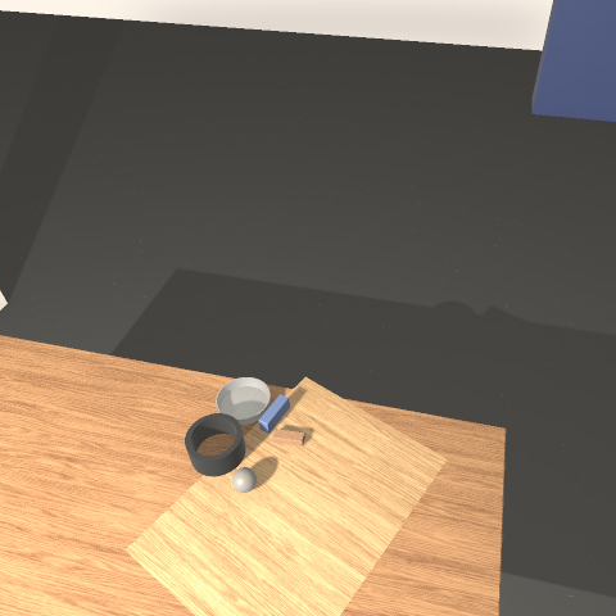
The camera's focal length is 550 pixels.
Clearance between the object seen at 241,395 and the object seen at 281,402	9 mm
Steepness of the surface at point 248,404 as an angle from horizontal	0 degrees
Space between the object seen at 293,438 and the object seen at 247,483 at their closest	72 mm
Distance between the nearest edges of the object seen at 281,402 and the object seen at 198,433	34 mm
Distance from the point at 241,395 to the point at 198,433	120 mm
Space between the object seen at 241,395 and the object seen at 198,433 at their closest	9 mm
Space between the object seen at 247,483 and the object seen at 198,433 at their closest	20 mm
